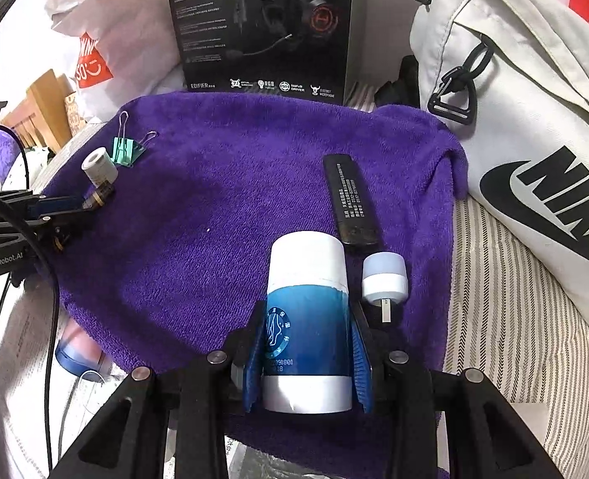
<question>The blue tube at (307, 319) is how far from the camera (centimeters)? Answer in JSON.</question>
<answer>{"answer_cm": 8.9}</answer>
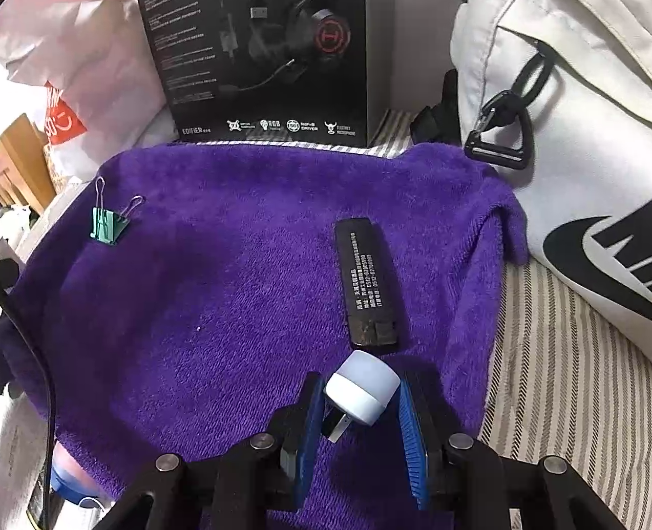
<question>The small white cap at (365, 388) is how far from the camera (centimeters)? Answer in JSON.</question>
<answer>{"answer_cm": 10.3}</answer>
